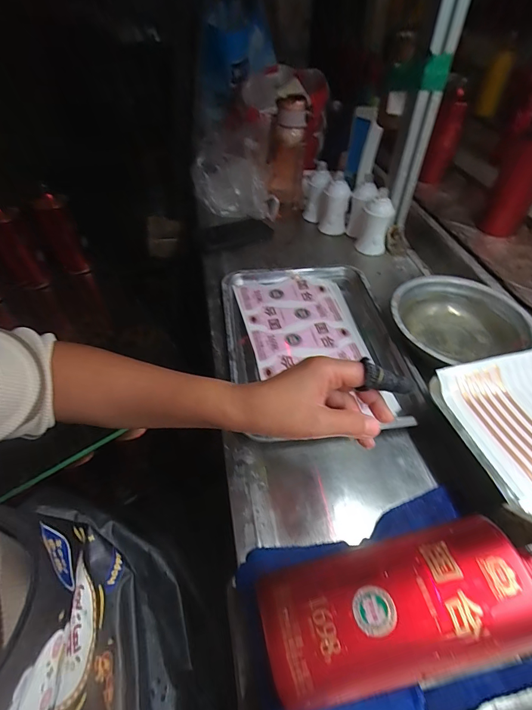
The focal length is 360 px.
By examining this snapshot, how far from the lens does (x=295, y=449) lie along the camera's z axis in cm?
43.4

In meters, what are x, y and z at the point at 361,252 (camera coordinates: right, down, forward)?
(0.196, -0.211, 0.740)

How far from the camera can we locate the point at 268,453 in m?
0.428

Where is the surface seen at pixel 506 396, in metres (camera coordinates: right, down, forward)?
(0.279, 0.048, 0.417)

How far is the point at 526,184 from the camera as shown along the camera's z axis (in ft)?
2.240

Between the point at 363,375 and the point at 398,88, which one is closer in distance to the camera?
the point at 363,375

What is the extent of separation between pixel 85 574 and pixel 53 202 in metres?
0.923

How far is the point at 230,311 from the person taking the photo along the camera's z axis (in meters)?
0.576

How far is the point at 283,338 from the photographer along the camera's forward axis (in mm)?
554

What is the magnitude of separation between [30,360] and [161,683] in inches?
11.75

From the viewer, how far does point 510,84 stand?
52.98 inches

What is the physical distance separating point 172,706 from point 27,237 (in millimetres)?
912

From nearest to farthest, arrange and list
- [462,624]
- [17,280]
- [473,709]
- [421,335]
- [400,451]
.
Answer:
[462,624] < [473,709] < [400,451] < [421,335] < [17,280]

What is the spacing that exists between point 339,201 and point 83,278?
682 millimetres

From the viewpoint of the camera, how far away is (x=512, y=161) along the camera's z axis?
687 millimetres

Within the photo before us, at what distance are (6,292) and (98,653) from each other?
894 mm

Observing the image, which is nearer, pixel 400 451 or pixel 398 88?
pixel 400 451

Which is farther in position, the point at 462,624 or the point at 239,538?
the point at 239,538

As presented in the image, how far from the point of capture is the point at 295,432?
0.283m

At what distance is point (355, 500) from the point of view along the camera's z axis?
396 millimetres

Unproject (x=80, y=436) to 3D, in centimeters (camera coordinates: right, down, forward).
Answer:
(-30.0, 13.2, 58.1)

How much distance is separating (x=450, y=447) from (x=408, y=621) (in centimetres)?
24.4

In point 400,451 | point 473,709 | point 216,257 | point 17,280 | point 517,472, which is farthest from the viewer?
point 17,280
